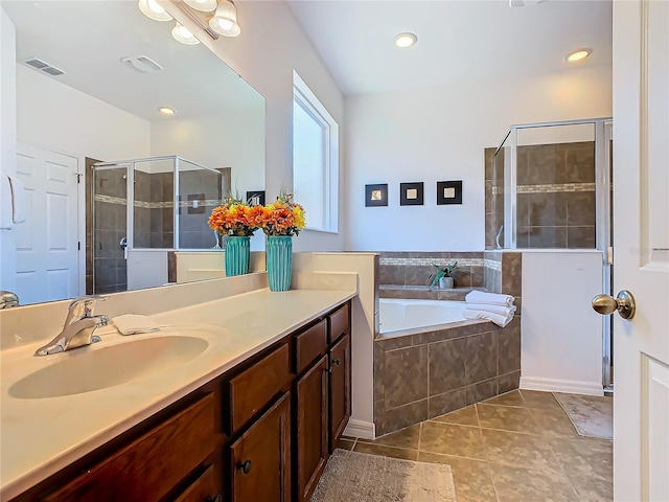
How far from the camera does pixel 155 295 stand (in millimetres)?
1237

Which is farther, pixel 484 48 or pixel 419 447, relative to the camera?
pixel 484 48

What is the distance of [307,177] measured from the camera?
10.7 feet

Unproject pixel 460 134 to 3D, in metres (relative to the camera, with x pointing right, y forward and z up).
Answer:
(1.29, 3.55, 1.20)

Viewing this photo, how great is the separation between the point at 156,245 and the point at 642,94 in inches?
56.4

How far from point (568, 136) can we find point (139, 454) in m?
3.77

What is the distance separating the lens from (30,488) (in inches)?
15.6

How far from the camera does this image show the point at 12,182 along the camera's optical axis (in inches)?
32.1

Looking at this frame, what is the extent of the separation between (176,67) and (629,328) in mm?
1697

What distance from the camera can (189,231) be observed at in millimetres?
1476

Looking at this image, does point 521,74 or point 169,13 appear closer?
point 169,13

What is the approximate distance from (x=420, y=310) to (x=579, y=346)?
1192 mm

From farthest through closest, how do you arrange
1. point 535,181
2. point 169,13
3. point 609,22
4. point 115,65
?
1. point 535,181
2. point 609,22
3. point 169,13
4. point 115,65

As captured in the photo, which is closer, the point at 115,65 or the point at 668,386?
the point at 668,386

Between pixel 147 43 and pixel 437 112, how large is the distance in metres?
3.02

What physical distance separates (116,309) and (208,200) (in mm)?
670

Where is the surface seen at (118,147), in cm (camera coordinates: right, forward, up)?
(-69, 110, 33)

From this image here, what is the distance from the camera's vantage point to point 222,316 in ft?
4.05

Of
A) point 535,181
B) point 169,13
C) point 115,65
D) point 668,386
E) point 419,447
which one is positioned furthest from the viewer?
point 535,181

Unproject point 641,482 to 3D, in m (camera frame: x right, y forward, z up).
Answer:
(0.62, 0.70, -0.47)

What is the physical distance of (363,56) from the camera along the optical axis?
9.90ft

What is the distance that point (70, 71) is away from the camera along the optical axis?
0.95 metres

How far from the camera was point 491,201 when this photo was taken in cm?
347
